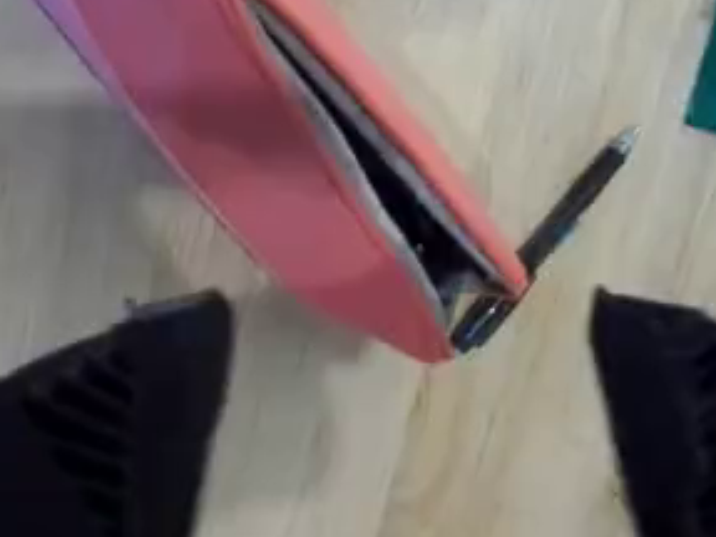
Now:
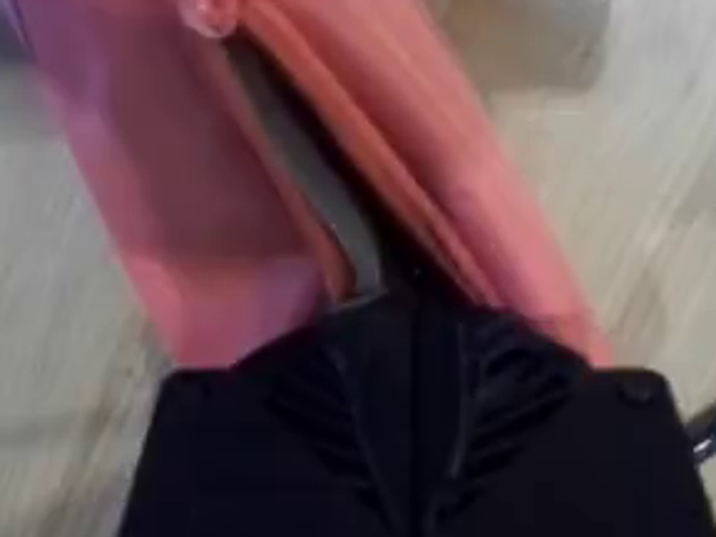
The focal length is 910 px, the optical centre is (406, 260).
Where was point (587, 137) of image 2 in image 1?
[429, 56]
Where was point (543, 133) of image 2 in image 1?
[402, 58]
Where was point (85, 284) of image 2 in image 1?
[129, 214]
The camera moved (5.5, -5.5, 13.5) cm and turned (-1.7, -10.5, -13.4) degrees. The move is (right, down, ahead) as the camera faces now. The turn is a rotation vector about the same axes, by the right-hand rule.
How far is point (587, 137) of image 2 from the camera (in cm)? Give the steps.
Same point in image 1: (429, 56)
Lens distortion: small
Corrected for the turn = (429, 56) rotated by (1.7, 10.5, 13.4) degrees = (650, 53)
Shift in y = 53 - 137 = -84 px
Pixels from centre = 53 - 260 = -207 px
Depth = (focal length × move down - pixels from centre × move ahead) / shift = (910 × (-5.5) - (-207) × 13.5) / (-84) = (-5005 - (-2794.5)) / (-84) = -2210.5 / (-84) = 26.3 cm
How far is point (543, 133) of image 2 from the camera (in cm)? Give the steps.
Same point in image 1: (402, 58)
Lens distortion: small
Corrected for the turn = (402, 58) rotated by (1.7, 10.5, 13.4) degrees = (622, 50)
Shift in y = 50 - 133 = -83 px
Pixels from centre = 50 - 260 = -210 px
Depth = (focal length × move down - pixels from centre × move ahead) / shift = (910 × (-5.5) - (-210) × 13.5) / (-83) = (-5005 - (-2835)) / (-83) = -2170 / (-83) = 26.1 cm
